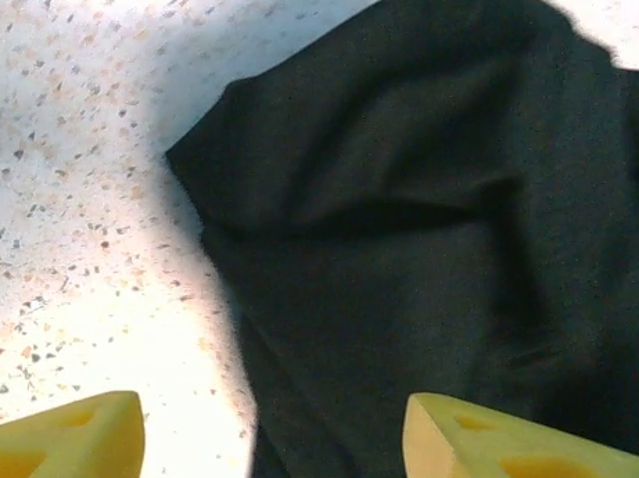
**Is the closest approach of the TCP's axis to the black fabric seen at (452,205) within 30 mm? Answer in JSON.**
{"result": false}

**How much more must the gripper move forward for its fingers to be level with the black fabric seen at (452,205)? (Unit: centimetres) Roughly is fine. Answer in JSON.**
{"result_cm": 9}

